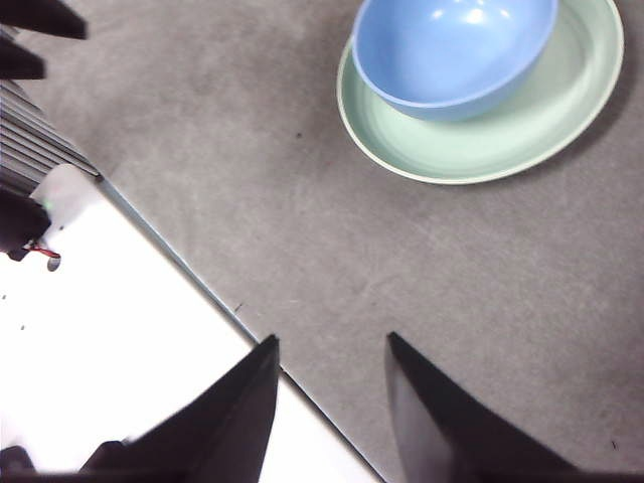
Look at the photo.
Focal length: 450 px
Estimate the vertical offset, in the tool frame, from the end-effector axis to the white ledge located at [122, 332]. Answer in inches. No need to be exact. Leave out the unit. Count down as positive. +6
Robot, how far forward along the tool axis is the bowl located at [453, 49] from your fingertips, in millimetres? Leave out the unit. 282
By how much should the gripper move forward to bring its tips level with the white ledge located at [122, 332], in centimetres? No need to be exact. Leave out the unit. 23
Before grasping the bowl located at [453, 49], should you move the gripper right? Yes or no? yes
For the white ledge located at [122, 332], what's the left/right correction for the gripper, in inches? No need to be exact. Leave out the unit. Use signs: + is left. +7
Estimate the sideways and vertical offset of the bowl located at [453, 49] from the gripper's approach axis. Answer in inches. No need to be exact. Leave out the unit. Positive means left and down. -4, -3
